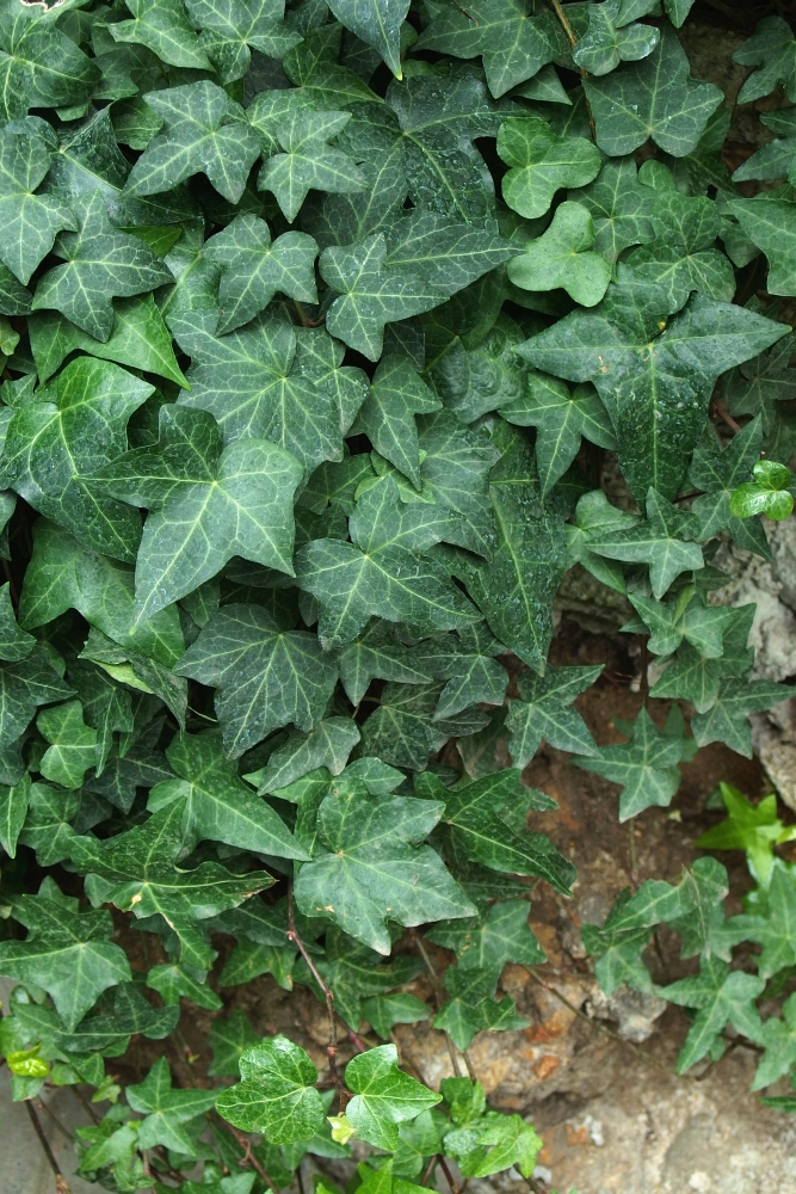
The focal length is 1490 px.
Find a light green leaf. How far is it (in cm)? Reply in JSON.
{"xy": [203, 504], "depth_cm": 48.1}
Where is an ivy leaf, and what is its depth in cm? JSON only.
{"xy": [652, 371], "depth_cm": 51.7}
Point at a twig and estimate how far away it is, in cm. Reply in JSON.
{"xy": [326, 996], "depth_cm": 54.3}
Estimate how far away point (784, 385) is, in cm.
54.4
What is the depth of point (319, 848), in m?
0.52
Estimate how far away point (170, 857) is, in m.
0.52
